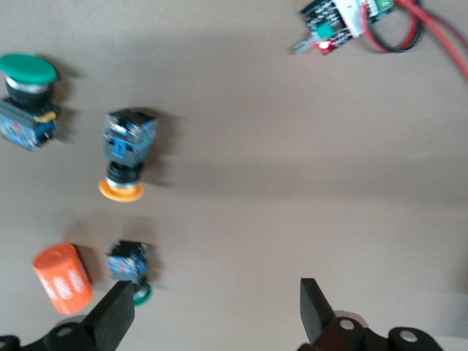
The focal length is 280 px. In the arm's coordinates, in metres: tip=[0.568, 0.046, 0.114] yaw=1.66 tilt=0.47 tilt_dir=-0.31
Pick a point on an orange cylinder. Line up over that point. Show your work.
Orange cylinder: pixel (63, 279)
Where the gripper would land: (249, 180)
Gap right in the picture: about -0.223 m
Gap up in the picture: about -0.137 m
Picture right, in the arm's axes = (cos(yaw), sin(yaw)) = (cos(1.66), sin(1.66)) = (-0.089, 0.996)
Picture up, in the arm's axes = (-sin(yaw), cos(yaw)) = (-0.996, -0.089)
Move = gap right * picture right + gap up * picture up = -0.223 * (-0.089, 0.996) + (-0.137) * (-0.996, -0.089) = (0.156, -0.210) m
Target = tip + move = (0.568, 0.046) + (0.156, -0.210) = (0.724, -0.164) m
Distance to move = sqrt(0.156^2 + (-0.210)^2) = 0.262 m
Lined up already (within 0.02 m)? 0.262 >= 0.02, so no
